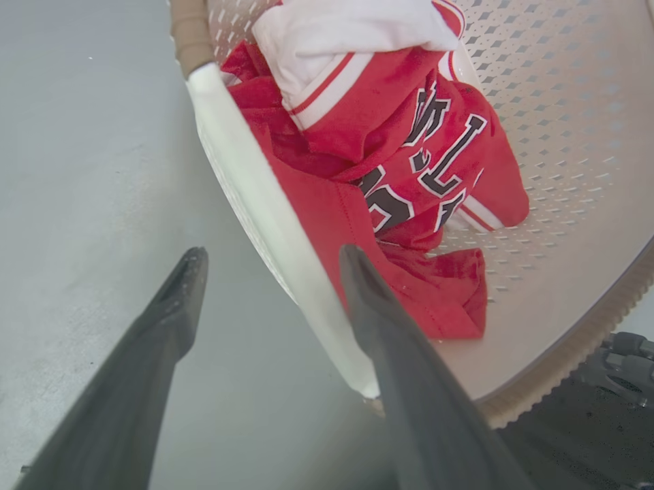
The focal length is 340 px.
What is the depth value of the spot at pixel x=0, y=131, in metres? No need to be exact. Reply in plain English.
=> In camera coordinates, the spot at pixel x=0, y=131 has a depth of 0.20 m.
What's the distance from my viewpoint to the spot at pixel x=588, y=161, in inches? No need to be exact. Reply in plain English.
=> From where the picture was taken, the spot at pixel x=588, y=161 is about 11 in away.
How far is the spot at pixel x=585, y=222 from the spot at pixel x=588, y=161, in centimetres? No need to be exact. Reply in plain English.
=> The straight-line distance between the spot at pixel x=585, y=222 and the spot at pixel x=588, y=161 is 6 cm.
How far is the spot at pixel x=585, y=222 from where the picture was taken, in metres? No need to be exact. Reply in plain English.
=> Relative to the camera, the spot at pixel x=585, y=222 sits at a depth of 0.26 m.
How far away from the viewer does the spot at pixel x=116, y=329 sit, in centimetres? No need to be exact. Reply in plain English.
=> From the lens, the spot at pixel x=116, y=329 is about 24 cm away.
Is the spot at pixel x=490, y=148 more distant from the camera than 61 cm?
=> no
